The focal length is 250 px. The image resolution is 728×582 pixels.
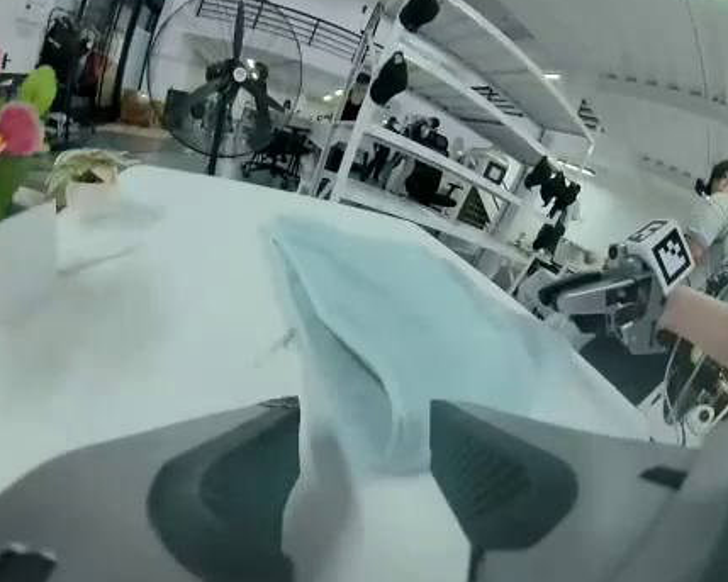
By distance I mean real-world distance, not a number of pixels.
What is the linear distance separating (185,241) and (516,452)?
0.988 feet

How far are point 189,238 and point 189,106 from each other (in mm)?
1091

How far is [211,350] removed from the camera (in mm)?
145

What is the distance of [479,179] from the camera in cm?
150.0

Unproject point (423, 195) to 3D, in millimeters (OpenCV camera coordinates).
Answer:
(692, -1104, 2826)

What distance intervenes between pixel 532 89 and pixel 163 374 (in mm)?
2364

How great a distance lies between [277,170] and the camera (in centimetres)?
243.9

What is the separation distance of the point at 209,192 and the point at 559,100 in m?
2.206

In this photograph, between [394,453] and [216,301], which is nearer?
[394,453]

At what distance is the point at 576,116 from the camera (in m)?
1.370

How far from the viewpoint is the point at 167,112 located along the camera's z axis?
77.9cm

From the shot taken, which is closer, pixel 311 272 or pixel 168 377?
pixel 168 377

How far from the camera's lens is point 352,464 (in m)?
0.119

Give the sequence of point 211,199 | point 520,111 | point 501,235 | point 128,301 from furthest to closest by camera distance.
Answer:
point 501,235 → point 520,111 → point 211,199 → point 128,301

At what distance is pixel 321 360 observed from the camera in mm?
176

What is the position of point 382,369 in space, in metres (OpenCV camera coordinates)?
(0.013, 0.056, 0.179)

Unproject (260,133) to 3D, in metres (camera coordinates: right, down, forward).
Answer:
(-0.531, -0.806, 1.129)

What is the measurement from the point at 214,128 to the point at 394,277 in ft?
4.233

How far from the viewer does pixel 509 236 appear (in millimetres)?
2453

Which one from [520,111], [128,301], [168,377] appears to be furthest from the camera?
[520,111]

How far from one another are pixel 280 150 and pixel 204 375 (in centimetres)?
271.9

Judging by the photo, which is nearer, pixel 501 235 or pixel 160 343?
pixel 160 343

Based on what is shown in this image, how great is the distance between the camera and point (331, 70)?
4851 mm
